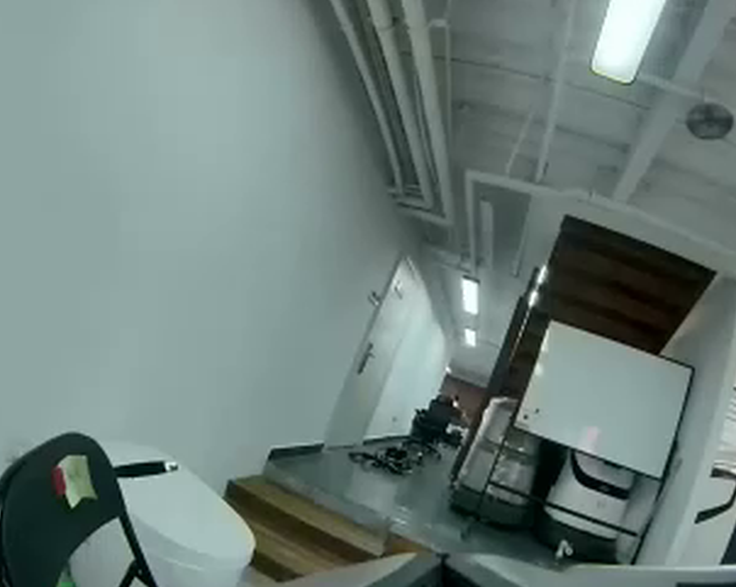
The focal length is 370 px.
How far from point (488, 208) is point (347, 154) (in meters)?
1.177

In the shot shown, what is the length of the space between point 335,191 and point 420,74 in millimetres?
881

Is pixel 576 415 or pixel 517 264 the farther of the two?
pixel 517 264

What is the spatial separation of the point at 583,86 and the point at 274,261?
1960 mm

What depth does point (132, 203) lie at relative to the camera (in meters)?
1.256

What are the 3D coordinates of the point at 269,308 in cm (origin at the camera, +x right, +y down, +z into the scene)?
(-56.5, 7.5, 212.8)

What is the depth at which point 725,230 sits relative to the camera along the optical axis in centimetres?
182.3

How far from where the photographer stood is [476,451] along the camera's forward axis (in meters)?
2.903

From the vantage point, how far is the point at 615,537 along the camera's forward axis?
2.037 m

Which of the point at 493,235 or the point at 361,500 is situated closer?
the point at 361,500

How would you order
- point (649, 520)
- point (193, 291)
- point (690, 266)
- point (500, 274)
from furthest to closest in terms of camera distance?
point (500, 274) → point (690, 266) → point (649, 520) → point (193, 291)

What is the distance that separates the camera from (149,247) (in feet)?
4.465

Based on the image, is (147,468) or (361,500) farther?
(361,500)

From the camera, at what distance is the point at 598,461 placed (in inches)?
93.03

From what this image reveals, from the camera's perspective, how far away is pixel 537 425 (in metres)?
2.358

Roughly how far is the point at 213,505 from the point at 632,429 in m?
2.693

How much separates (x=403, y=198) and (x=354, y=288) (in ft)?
2.852

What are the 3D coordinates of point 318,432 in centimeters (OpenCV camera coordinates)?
(-47.0, 120.8, 310.8)

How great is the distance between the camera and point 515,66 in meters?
1.904

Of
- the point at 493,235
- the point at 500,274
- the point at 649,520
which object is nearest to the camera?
the point at 649,520

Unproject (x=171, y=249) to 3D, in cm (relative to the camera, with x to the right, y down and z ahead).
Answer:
(-78.3, -19.3, 145.7)

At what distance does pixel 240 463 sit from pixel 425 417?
3.897 metres

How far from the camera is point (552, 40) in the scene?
1621mm
